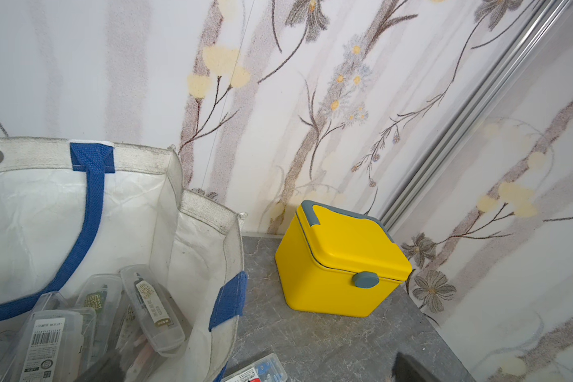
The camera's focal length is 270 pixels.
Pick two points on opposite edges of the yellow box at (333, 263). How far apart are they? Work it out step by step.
True size ~ 24.0 cm
Endpoints: (278, 248), (402, 282)
Apparent size = sqrt((402 - 278)**2 + (282 - 248)**2) = 129 px
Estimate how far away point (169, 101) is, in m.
0.443
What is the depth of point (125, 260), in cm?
37.8
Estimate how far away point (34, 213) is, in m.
0.278
